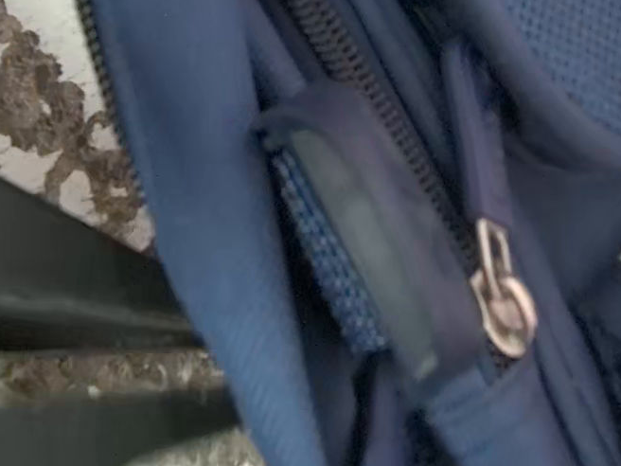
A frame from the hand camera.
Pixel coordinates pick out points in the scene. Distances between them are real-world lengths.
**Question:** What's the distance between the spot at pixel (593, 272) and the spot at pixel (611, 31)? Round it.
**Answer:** 4 cm

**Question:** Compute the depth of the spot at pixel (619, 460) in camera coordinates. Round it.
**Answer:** 10 cm

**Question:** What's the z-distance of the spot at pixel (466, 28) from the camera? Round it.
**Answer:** 9 cm

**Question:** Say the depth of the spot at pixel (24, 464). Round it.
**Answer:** 8 cm

